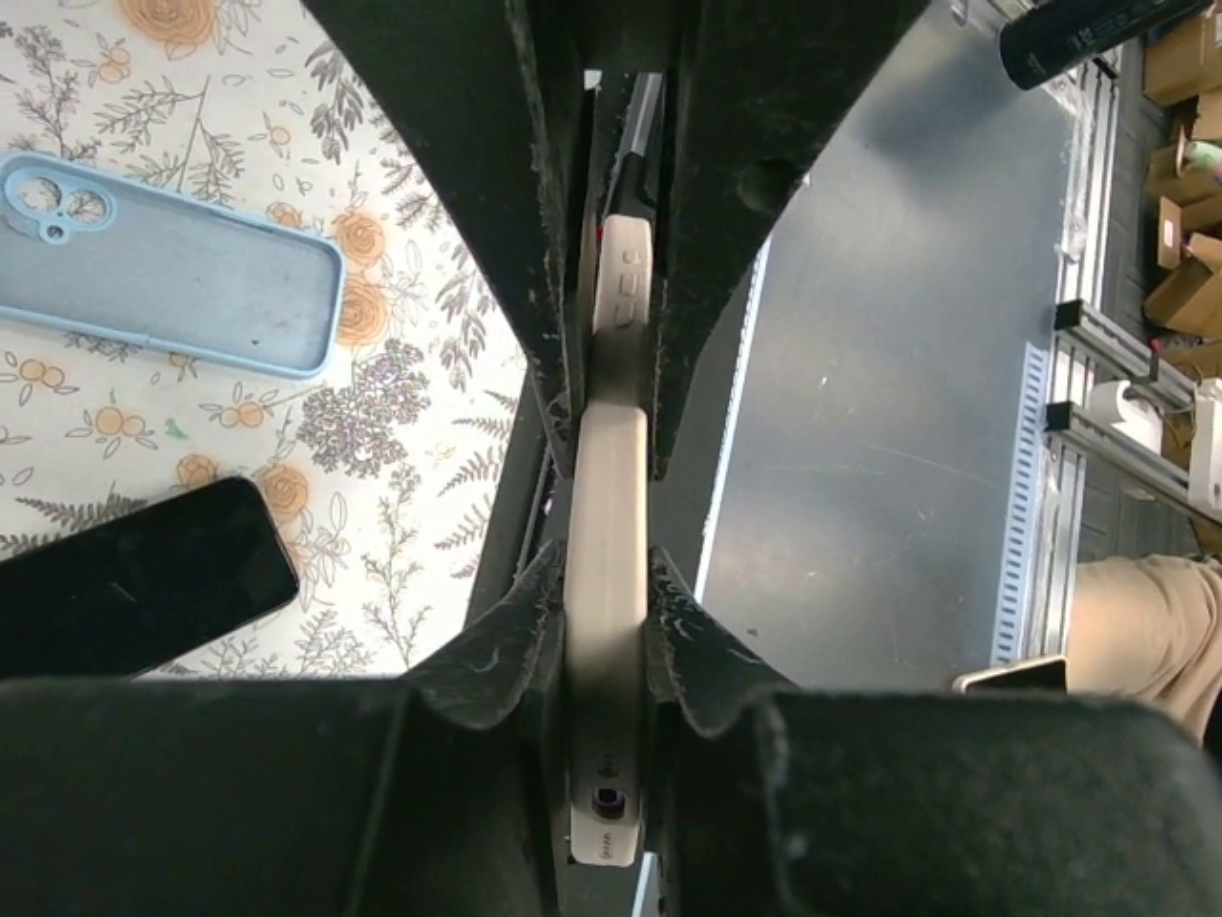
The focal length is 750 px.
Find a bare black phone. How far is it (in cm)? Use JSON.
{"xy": [134, 593], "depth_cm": 34.4}
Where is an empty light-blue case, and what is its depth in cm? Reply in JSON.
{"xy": [172, 266], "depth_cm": 36.3}
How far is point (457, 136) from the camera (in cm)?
8.6
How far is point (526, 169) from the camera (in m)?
0.09
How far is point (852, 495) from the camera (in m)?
0.59
